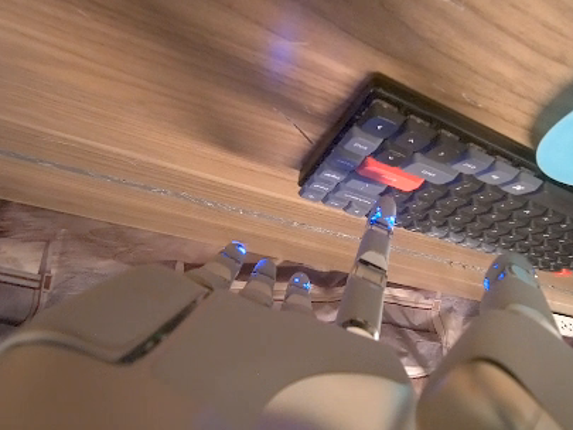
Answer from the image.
[INFO] depth to the spot at (x=454, y=275): 49.0 centimetres.
[INFO] depth to the spot at (x=212, y=74): 16.8 centimetres.
[INFO] depth to the spot at (x=122, y=183): 36.4 centimetres.
